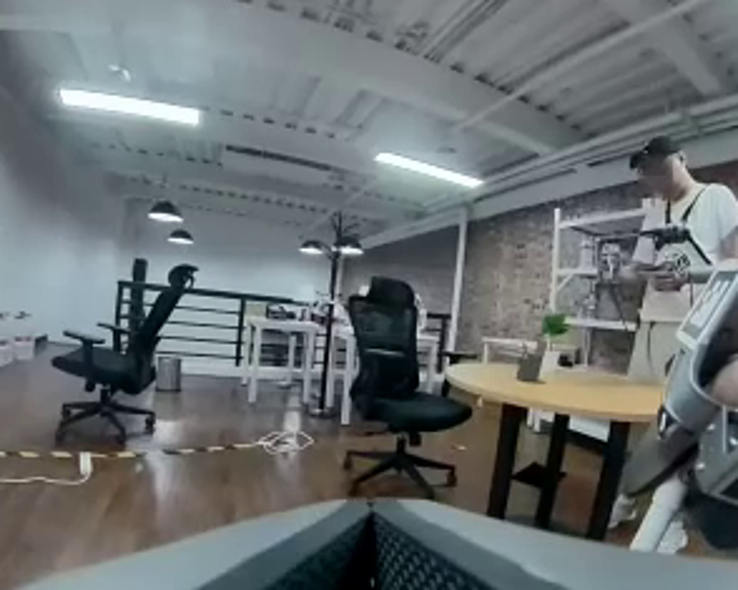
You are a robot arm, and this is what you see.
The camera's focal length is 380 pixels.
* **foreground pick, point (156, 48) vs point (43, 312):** point (156, 48)
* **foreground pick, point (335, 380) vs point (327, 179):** point (335, 380)
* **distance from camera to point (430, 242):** 7.42 metres
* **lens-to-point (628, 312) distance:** 3.56 metres
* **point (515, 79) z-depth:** 3.43 metres
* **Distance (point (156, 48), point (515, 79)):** 3.71 metres
